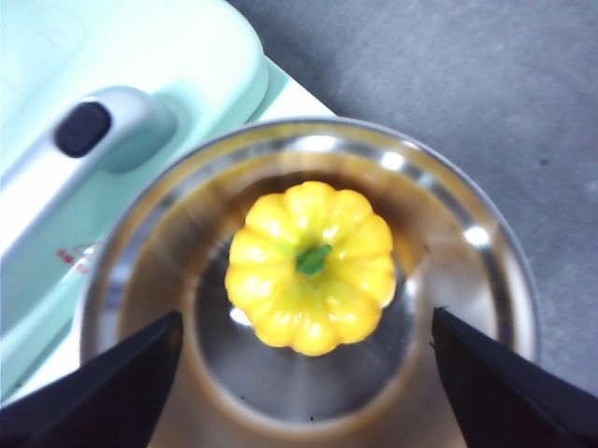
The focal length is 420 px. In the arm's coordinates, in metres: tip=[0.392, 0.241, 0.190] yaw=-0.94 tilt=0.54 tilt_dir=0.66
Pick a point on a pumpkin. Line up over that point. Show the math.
Pumpkin: at (310, 267)
Going straight down, the gripper lands at: (308, 314)
Offset right in the image ≈ 0.001 m
Offset up in the image ≈ 0.019 m
Image right, in the arm's axes = (cos(yaw), sin(yaw)) = (cos(-0.94), sin(-0.94)) = (0.590, -0.808)
Image up, in the arm's axes = (-sin(yaw), cos(yaw)) = (0.808, 0.590)
Move = offset right × image right + offset up × image up = 0.001 × (0.590, -0.808) + 0.019 × (0.808, 0.590) = (0.016, 0.010) m
Target = tip + move = (0.392, 0.241) + (0.016, 0.010) = (0.408, 0.251) m
Distance to move = √(0.016² + 0.010²) = 0.019 m
Already lined up (within 0.02 m)? 0.019 < 0.02, so yes
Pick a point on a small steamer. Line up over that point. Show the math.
Small steamer: at (467, 243)
Going straight down, the gripper lands at: (308, 314)
Offset right in the image ≈ 0.056 m
Offset up in the image ≈ 0.028 m
Image right, in the arm's axes = (cos(yaw), sin(yaw)) = (cos(-0.94), sin(-0.94)) = (0.590, -0.808)
Image up, in the arm's axes = (-sin(yaw), cos(yaw)) = (0.808, 0.590)
Move = offset right × image right + offset up × image up = 0.056 × (0.590, -0.808) + 0.028 × (0.808, 0.590) = (0.056, -0.029) m
Target = tip + move = (0.392, 0.241) + (0.056, -0.029) = (0.448, 0.212) m
Distance to move = √(0.056² + (-0.029)²) = 0.063 m
Already lined up (within 0.02 m)? 0.063 ≥ 0.02, so no
